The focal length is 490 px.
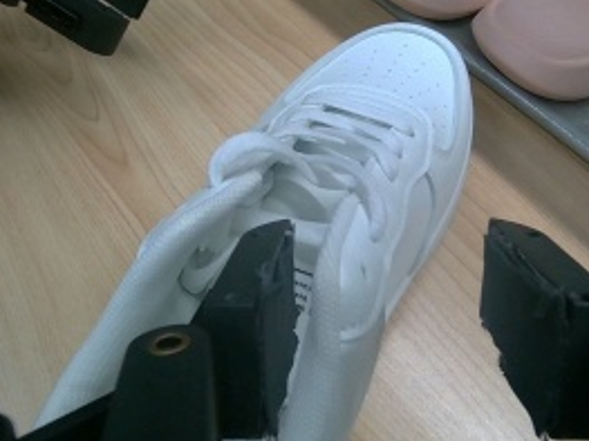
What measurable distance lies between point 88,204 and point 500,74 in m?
0.243

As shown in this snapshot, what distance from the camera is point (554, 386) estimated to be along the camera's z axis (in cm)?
7.1

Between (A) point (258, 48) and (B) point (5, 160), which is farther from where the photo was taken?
(A) point (258, 48)

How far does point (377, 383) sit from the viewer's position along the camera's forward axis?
0.204 metres

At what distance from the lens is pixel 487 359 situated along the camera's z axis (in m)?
0.205

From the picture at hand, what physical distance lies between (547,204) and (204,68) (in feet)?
0.714

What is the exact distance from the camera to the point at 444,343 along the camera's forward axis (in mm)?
210

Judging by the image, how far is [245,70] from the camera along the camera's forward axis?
309 millimetres

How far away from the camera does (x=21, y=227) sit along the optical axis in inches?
10.26

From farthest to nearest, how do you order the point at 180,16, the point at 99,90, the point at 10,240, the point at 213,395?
the point at 180,16 → the point at 99,90 → the point at 10,240 → the point at 213,395

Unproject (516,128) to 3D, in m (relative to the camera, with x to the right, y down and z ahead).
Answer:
(0.128, -0.053, 0.270)

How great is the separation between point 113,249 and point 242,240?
0.562 feet

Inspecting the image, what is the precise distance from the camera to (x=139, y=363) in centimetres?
6.6

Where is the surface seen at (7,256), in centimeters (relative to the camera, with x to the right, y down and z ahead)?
(-13.8, 1.8, 25.3)

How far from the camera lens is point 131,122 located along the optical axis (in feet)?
0.962

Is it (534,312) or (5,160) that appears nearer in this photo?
(534,312)

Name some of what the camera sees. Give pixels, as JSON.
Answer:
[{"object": "white sneaker", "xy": [368, 130]}]

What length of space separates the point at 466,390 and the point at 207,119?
7.92 inches
